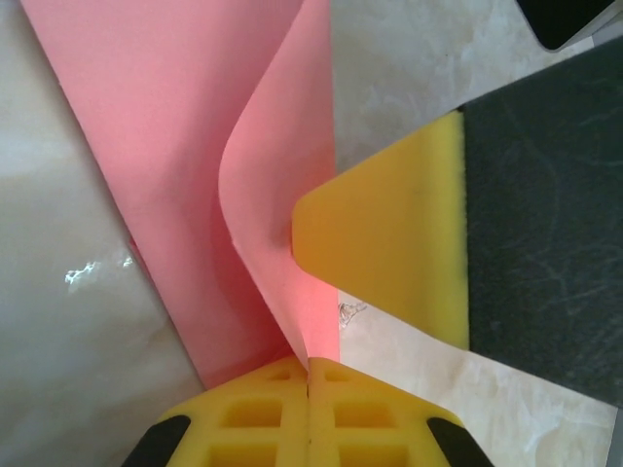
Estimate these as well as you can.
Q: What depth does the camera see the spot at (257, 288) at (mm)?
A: 98 mm
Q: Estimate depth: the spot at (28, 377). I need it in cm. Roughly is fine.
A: 7 cm
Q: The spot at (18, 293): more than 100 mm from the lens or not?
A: no
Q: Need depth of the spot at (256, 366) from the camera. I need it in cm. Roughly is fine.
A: 9 cm
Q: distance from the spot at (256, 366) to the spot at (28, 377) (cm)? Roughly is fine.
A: 5 cm
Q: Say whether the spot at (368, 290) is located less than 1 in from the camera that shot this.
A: no
